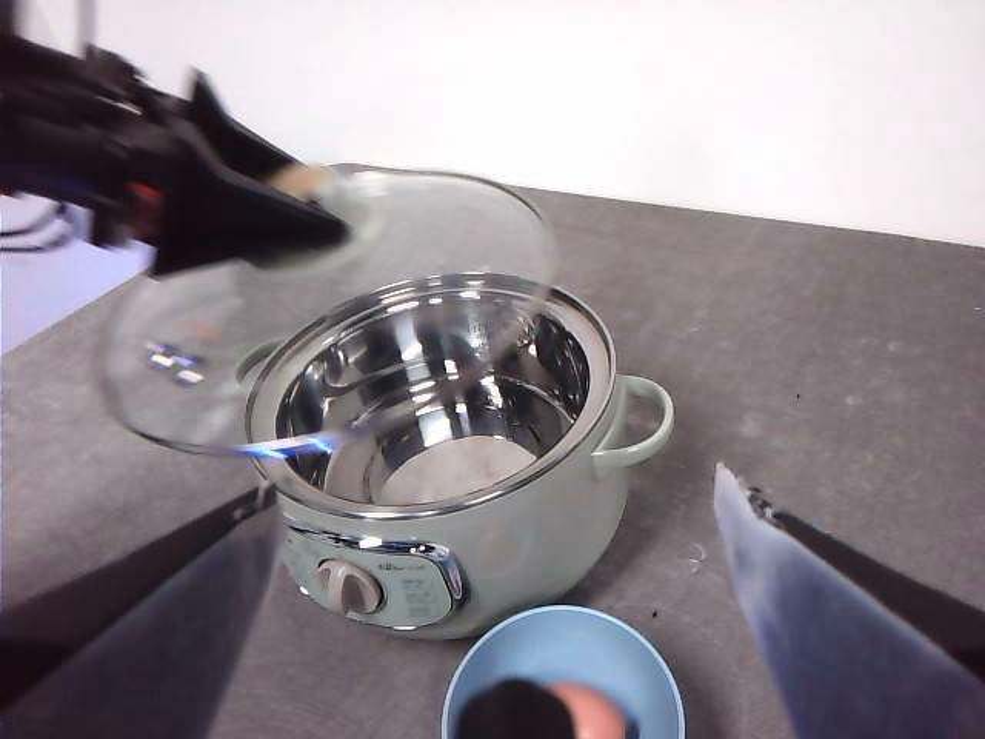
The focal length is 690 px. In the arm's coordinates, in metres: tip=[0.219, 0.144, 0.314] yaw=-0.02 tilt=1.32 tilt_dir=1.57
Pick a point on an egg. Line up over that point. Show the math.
Egg: at (585, 713)
Spot straight below the gripper: below the image
Gap right in the image ~ 0.022 m
Gap up in the image ~ 0.105 m
Image right, in the arm's axes = (cos(yaw), sin(yaw)) = (cos(-0.02), sin(-0.02)) = (1.000, -0.020)
Image up, in the arm's axes = (-sin(yaw), cos(yaw)) = (0.020, 1.000)
Move = gap right * image right + gap up * image up = 0.022 * (1.000, -0.020) + 0.105 * (0.020, 1.000) = (0.024, 0.105) m
Target = tip + move = (0.219, 0.144) + (0.024, 0.105) = (0.243, 0.249) m
Length of the move = sqrt(0.024**2 + 0.105**2) = 0.108 m
Lined up before the move (within 0.02 m)? 0.108 >= 0.02, so no
